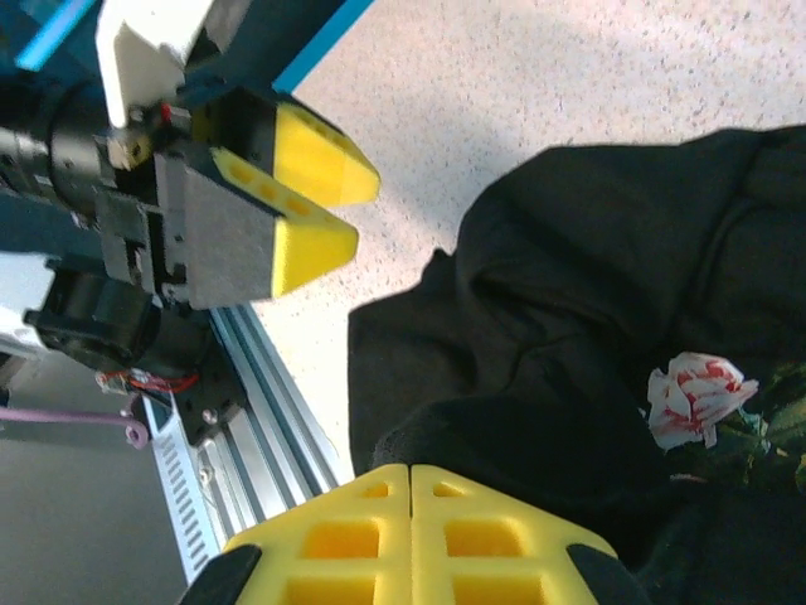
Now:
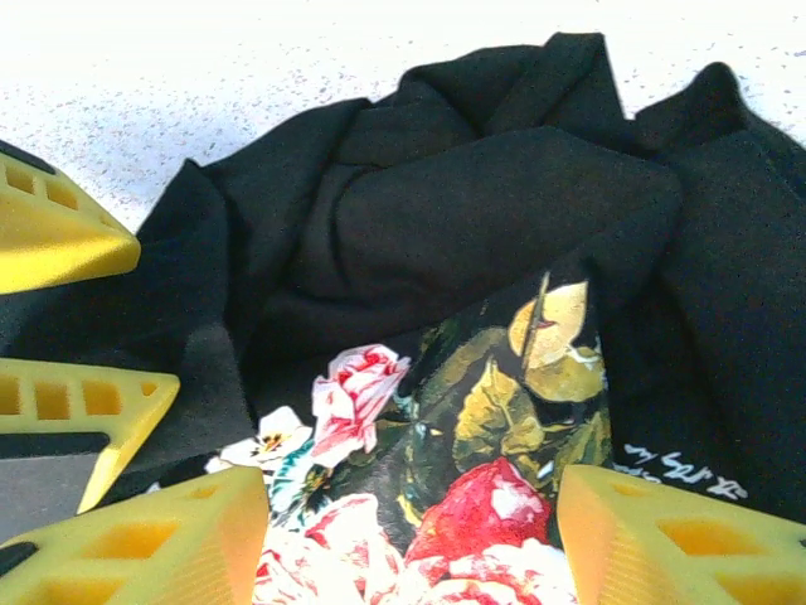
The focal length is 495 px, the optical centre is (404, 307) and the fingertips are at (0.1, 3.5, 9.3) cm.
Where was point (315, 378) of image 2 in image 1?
[653, 369]
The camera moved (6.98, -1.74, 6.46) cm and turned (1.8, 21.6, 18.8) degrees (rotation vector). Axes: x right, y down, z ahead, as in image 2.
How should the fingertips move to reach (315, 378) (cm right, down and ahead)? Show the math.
Same point in image 1: (653, 369)
Lens distortion: small
With the camera's turn undone = (653, 369) rotated by (-1.8, -21.6, -18.8) degrees = (459, 331)
Disparity in x = 459 - 315 = 144 px
Pixels from centre = 459 - 404 = 55 px
Depth = (focal length × move right - pixels from centre × move ahead) / disparity = (495 × 6.98 - 55 × 6.46) / 144 = (3455.1 - 355.3) / 144 = 3099.8 / 144 = 21.5 cm
Right of the camera = (x - centre x) × depth / focal length = (315 - 404) × 21.5 / 495 = -3.9 cm
Down from the camera = (y - centre y) × depth / focal length = (378 - 307) × 21.5 / 495 = 3.1 cm
From the fingertips = (right, down, depth) - fingertips = (-3.9, 3.1, 21.5) - (0.1, 3.5, 9.3) = (-4.0, -0.4, 12.2) cm
Between the fingers? no
